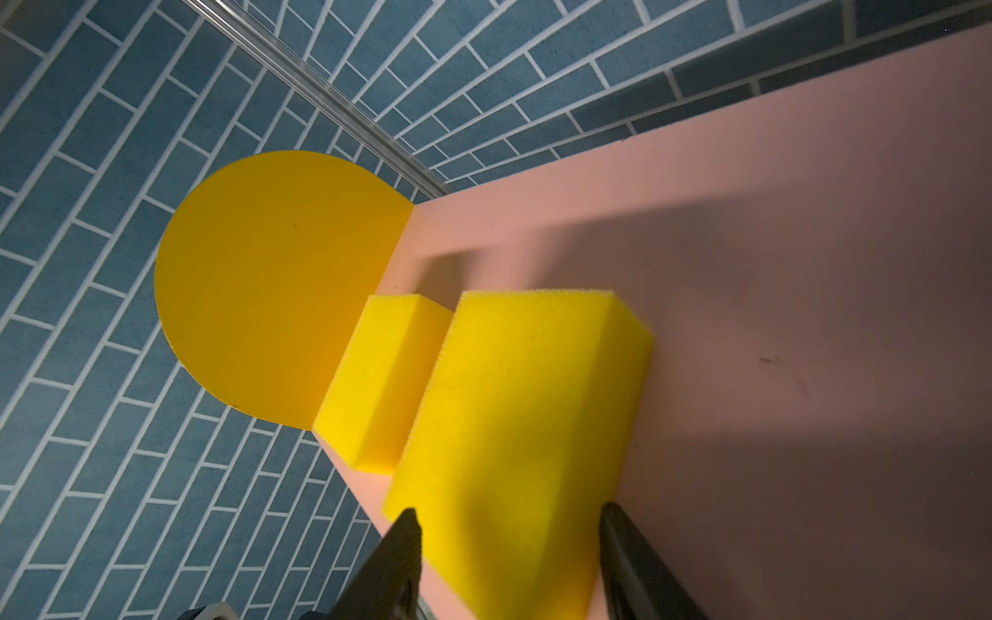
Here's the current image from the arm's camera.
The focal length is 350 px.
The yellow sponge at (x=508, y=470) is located 0.5 in from the end effector's fingertips.
